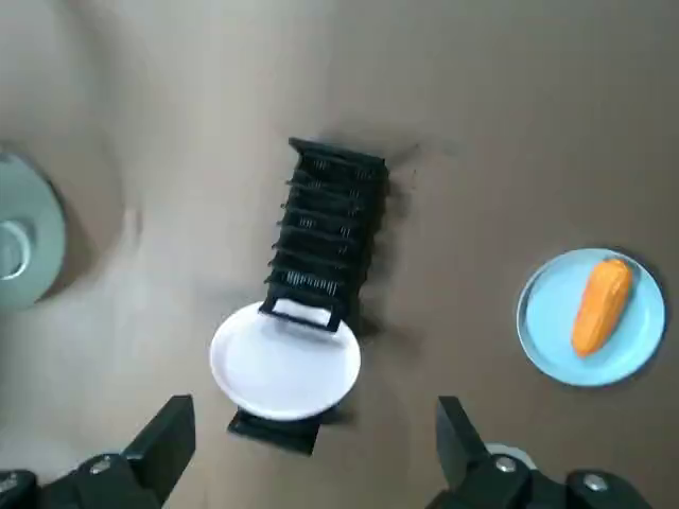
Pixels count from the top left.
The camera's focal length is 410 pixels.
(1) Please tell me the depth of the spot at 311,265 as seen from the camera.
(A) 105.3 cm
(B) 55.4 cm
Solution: B
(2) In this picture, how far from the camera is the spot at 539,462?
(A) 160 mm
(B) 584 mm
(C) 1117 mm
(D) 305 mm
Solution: B
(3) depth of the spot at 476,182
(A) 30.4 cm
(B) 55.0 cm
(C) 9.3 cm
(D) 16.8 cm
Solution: B
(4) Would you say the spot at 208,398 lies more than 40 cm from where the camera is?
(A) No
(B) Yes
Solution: B
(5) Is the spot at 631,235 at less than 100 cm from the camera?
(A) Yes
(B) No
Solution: A
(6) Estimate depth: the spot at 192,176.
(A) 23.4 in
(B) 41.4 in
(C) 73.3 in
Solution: A
